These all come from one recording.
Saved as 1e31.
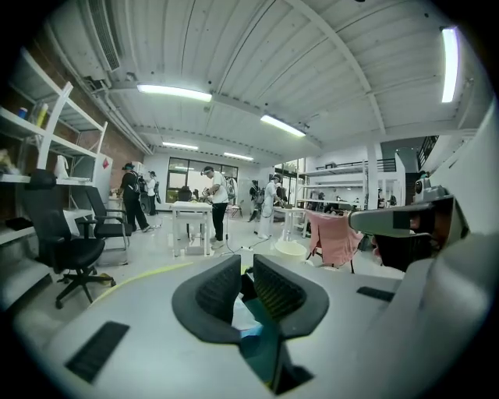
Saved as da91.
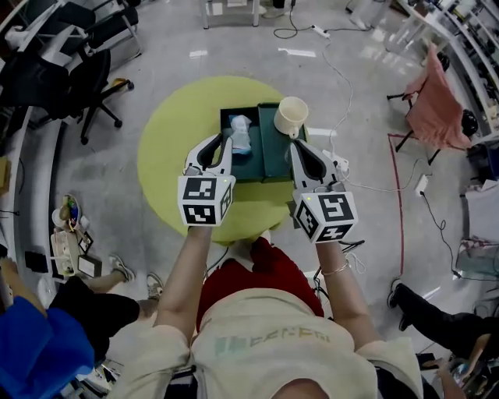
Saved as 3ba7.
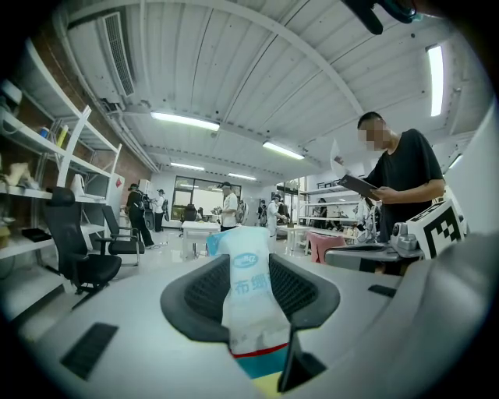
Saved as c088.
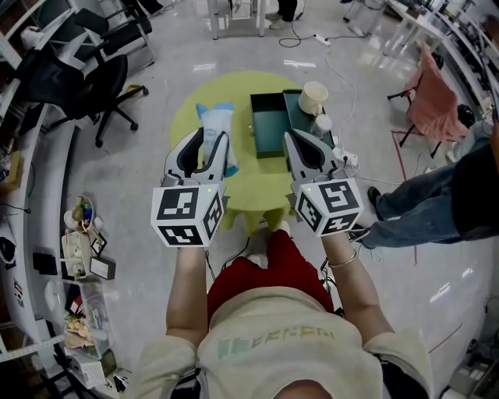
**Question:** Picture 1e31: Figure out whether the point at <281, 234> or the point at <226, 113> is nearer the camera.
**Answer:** the point at <226, 113>

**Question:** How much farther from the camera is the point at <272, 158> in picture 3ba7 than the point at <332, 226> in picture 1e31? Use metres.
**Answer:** 3.0 m

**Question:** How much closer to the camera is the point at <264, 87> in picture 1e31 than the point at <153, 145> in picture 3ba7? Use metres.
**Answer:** 1.5 m

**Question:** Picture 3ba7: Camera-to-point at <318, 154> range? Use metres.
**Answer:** approx. 3.4 m

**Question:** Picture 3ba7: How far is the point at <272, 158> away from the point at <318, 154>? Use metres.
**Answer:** approx. 1.6 m

